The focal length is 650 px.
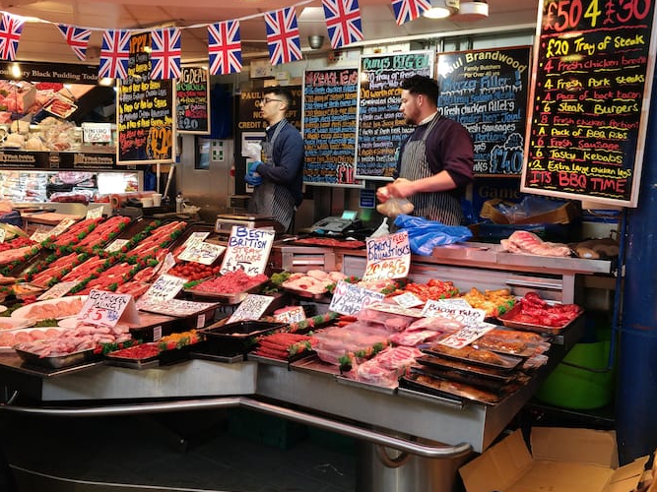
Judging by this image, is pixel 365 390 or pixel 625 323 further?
pixel 625 323

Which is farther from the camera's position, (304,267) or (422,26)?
(422,26)

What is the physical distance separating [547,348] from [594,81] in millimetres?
2098

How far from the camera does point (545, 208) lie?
6.77 m

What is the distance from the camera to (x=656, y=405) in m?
4.38

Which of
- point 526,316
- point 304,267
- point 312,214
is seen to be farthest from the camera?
point 312,214

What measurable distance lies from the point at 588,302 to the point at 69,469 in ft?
12.4

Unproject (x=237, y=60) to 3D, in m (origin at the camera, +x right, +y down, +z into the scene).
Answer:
(-0.90, -1.84, 6.38)

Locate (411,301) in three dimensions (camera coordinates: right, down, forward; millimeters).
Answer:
(529, 355, 4165)

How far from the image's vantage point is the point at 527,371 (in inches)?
128

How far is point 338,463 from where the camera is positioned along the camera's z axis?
456cm

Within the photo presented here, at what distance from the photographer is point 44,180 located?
9702 mm

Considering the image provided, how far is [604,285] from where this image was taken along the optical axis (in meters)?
4.51

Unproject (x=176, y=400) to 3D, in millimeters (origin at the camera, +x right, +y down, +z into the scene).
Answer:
(-865, 884, 3729)

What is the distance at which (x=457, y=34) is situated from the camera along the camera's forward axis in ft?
24.9

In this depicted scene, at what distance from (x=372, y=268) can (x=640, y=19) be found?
7.98 ft

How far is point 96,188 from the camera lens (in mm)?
9855

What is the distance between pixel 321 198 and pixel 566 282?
5540 millimetres

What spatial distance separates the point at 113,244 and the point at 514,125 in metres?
4.41

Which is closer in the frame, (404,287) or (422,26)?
(404,287)

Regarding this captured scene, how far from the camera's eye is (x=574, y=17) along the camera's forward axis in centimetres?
454

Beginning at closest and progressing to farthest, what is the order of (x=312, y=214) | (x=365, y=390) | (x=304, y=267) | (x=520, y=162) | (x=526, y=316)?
(x=365, y=390)
(x=526, y=316)
(x=304, y=267)
(x=520, y=162)
(x=312, y=214)

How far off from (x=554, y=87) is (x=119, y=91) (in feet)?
19.5
